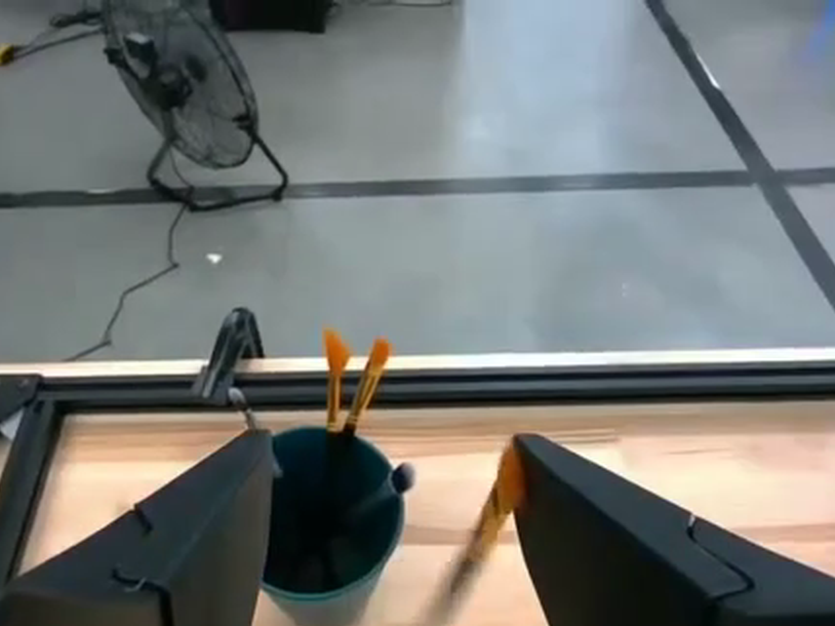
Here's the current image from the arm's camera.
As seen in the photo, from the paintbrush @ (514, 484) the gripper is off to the left.
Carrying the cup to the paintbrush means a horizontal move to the right in the frame.
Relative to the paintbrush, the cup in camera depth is farther.
